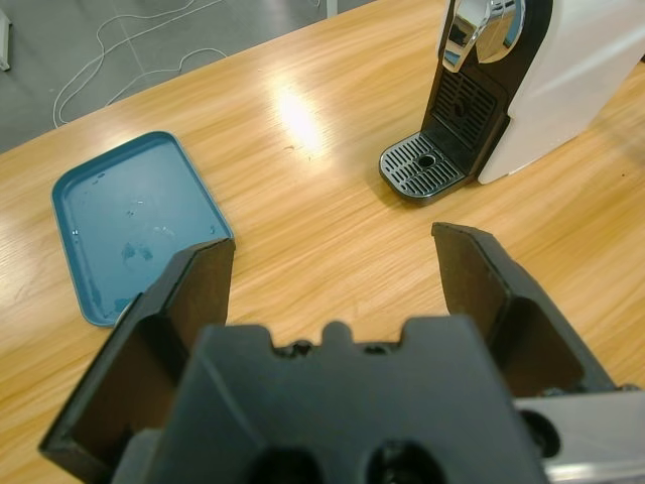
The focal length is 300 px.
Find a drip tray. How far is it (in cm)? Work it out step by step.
Location: (413, 165)
Opposite edges: (393, 145), (442, 195)
Apparent size = sqrt((442 - 393)^2 + (195 - 145)^2) = 70 px
Real size ≈ 8.4 cm
Depth = focal length * real size / apparent size = 300 * 8.4 / 70 = 36.0 cm
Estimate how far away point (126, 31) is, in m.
1.832
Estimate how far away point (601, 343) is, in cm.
27.8
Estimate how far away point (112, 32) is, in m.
1.841
